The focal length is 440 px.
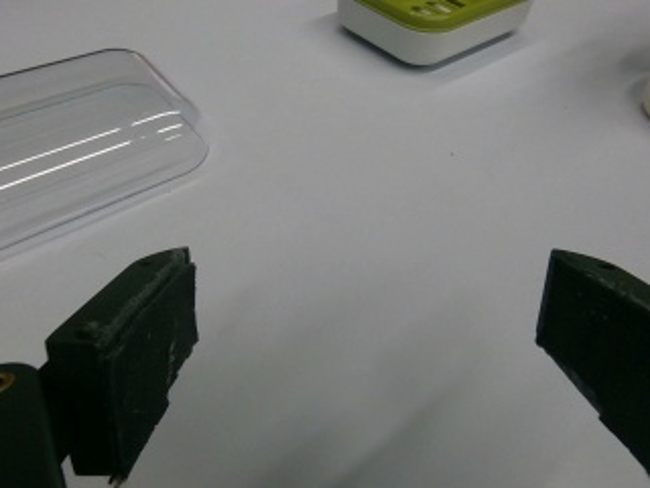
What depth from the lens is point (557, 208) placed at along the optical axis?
0.718 feet

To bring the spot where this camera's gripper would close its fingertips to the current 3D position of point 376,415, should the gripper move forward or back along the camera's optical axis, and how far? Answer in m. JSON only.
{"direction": "forward", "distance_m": 0.038}

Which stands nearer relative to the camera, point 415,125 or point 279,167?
point 279,167

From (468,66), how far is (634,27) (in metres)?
0.179

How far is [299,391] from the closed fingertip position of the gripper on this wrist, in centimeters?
6.5

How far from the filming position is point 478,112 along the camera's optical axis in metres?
0.267

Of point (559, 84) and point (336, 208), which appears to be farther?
point (559, 84)

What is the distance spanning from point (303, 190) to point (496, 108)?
14.1 centimetres

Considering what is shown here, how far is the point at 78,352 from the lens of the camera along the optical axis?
63 mm

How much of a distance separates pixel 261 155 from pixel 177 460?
14.8cm

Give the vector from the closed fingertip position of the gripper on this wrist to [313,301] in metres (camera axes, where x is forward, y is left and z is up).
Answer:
(0.065, 0.016, -0.017)

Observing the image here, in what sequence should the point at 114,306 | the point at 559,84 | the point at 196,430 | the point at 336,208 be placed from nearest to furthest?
the point at 114,306, the point at 196,430, the point at 336,208, the point at 559,84

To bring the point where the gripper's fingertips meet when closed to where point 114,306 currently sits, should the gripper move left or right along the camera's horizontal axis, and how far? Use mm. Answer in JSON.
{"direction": "left", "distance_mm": 46}

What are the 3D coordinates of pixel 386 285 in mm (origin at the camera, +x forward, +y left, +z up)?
(184, -26, -17)

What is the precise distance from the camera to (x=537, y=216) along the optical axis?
8.44 inches

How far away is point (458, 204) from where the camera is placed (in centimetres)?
21.6

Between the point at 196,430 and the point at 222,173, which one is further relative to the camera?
the point at 222,173

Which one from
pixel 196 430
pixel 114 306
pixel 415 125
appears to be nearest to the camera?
pixel 114 306

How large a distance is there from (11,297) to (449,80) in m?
0.270

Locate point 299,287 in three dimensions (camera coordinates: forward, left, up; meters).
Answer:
(0.181, 0.010, -0.018)

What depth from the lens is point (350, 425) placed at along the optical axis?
5.81 inches

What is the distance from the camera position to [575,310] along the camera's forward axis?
0.086 metres

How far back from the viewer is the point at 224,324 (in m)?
0.169

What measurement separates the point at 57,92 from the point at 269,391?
21.3 centimetres

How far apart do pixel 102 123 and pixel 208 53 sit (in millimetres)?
94

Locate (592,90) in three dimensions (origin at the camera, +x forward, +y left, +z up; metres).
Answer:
(0.293, -0.180, 0.103)

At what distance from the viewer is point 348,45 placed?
0.310 metres
